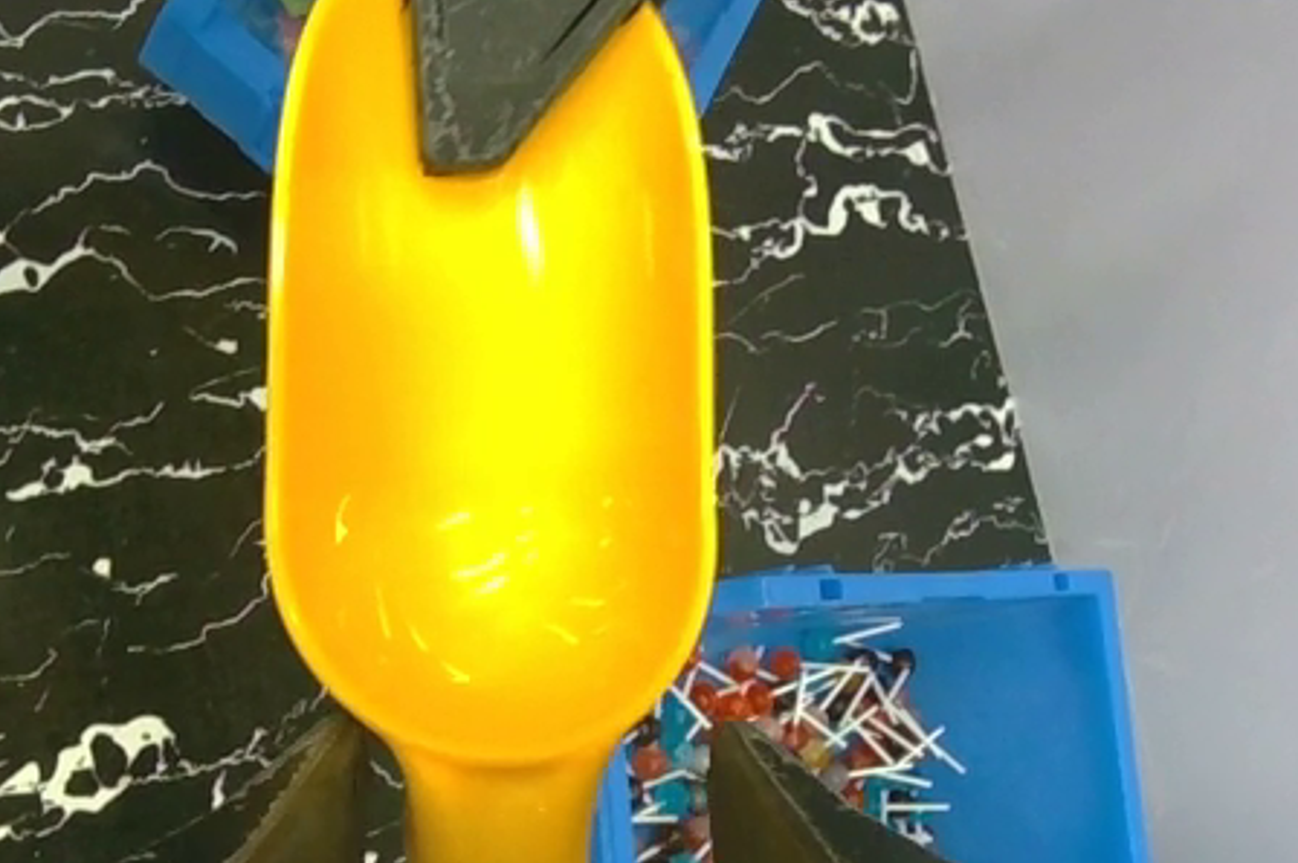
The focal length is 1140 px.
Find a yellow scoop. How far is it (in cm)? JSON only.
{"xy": [491, 343], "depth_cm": 16.1}
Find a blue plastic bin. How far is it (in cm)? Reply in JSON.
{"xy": [1018, 676], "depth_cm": 50.6}
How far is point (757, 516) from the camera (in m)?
0.527
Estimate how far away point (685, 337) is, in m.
0.158
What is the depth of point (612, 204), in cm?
16.3
